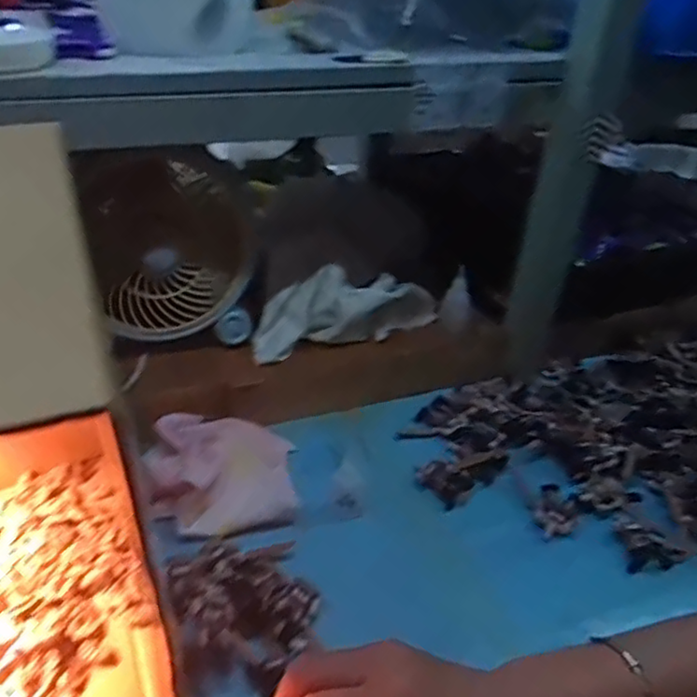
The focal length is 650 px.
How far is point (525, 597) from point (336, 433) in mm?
251

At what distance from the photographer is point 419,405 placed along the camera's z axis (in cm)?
75.1

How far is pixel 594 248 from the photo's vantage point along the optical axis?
0.789 m

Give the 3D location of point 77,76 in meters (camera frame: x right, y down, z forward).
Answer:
(-0.217, -0.217, 0.504)

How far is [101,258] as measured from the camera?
0.614 meters

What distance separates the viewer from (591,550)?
60.1 cm

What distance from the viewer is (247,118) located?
918mm

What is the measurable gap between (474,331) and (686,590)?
35.6cm

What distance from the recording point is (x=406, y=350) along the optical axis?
78.2 centimetres

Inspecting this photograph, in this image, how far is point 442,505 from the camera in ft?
2.059

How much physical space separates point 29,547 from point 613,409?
2.038ft

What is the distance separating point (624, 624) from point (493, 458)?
7.59 inches

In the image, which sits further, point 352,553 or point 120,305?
point 120,305

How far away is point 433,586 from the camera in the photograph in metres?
0.560

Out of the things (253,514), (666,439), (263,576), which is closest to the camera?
(263,576)

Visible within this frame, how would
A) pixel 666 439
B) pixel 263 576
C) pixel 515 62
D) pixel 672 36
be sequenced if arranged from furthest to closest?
pixel 672 36, pixel 666 439, pixel 515 62, pixel 263 576

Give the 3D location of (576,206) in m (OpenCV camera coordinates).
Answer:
(0.251, -0.158, 0.743)

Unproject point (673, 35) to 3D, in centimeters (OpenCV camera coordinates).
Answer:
(37.4, -36.2, 78.7)

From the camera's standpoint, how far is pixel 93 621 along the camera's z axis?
48.0 cm

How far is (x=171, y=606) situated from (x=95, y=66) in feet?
1.416

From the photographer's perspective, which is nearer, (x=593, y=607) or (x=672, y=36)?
(x=593, y=607)

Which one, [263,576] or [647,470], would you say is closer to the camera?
[263,576]

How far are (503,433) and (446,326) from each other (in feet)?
0.528
